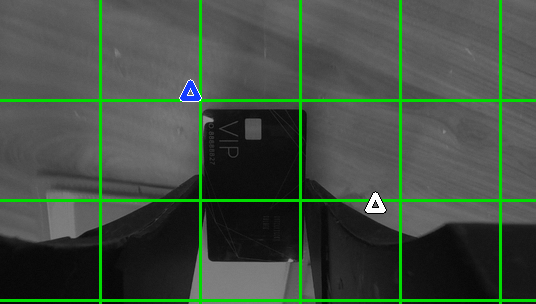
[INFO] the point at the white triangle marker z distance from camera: 6 inches
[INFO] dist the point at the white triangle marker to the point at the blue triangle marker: 5 inches
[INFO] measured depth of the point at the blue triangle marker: 5 inches
